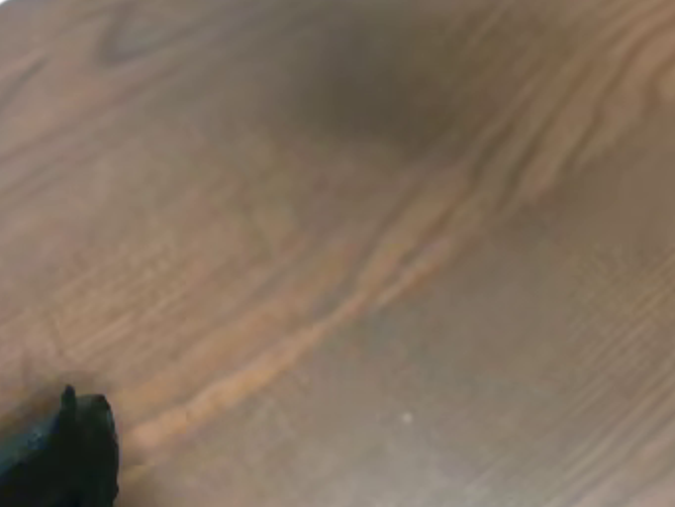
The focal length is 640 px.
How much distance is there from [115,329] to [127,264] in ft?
0.134

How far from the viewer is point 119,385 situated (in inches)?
16.13

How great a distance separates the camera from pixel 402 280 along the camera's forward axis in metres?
0.385

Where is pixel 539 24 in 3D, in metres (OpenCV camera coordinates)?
(0.134, -0.152, 0.404)

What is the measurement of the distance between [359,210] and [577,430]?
7.11 inches

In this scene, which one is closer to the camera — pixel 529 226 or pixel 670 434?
pixel 670 434

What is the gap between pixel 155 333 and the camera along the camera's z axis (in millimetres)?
412

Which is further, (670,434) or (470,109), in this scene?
(470,109)

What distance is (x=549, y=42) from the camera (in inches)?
15.73

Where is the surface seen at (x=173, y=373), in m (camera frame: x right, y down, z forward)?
(-0.095, 0.070, 0.404)

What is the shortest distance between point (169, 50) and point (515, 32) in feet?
0.783

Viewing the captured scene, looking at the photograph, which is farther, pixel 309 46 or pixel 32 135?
pixel 32 135

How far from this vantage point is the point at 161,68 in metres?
0.457

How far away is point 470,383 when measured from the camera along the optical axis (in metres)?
0.363

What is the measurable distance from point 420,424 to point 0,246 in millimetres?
294

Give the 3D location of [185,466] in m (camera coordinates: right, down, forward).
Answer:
(-0.084, 0.121, 0.389)

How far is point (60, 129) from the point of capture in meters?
0.462

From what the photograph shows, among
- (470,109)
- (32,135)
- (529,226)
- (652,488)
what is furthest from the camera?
(32,135)

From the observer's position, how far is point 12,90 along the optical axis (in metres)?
0.478

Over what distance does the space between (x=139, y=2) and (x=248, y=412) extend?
0.979 feet

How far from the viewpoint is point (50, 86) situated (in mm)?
472

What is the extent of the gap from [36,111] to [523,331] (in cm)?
35.9

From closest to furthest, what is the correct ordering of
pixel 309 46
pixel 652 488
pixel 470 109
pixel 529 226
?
pixel 652 488
pixel 529 226
pixel 470 109
pixel 309 46
